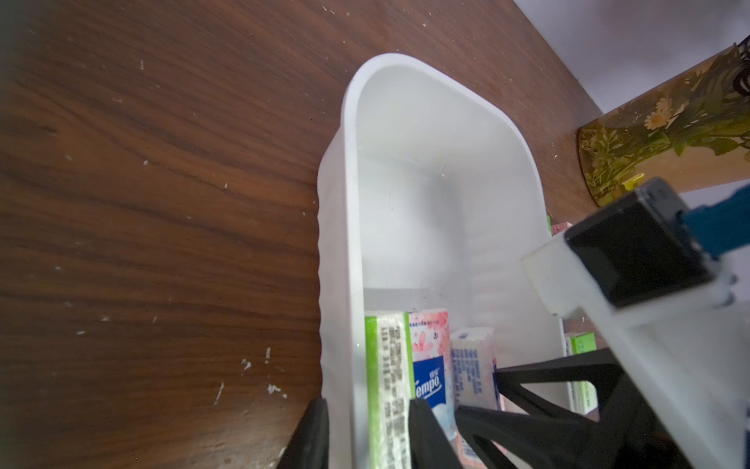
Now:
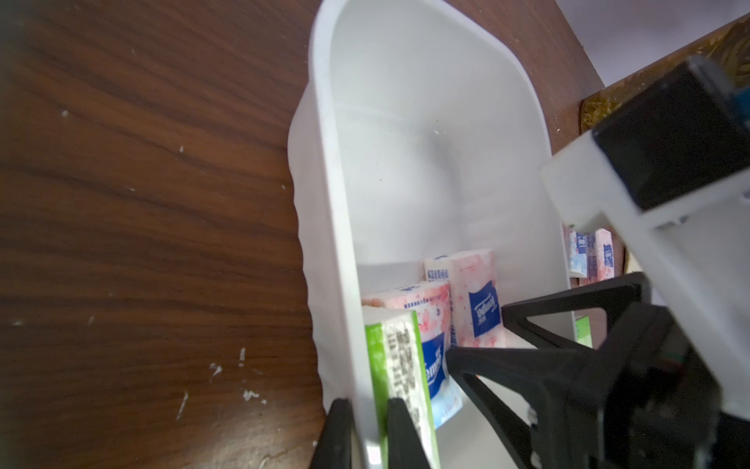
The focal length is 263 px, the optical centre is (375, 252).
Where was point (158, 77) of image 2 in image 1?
[211, 131]
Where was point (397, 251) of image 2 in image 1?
[400, 268]
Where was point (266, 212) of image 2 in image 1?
[289, 234]
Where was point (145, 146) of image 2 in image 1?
[200, 184]
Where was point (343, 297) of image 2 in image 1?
[351, 300]
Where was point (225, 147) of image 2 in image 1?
[258, 183]
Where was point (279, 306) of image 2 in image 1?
[298, 313]
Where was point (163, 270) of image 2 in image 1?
[209, 280]
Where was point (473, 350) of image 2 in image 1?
moved
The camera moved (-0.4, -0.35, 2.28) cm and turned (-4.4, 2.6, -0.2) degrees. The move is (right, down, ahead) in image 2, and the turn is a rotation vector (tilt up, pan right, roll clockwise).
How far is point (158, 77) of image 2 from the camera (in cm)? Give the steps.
Match in image 1: (211, 131)
Lens distortion: small, but non-square pixels can throw off triangulation
Depth ≈ 10.6 cm
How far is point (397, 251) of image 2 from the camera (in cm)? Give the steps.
Match in image 1: (400, 268)
Lens distortion: small
With the camera's turn undone = (400, 268) rotated by (4.4, -2.6, 0.2) degrees = (388, 248)
Shift in x = 388 − 397 = -9 px, too small to triangulate
Depth ≈ 17.1 cm
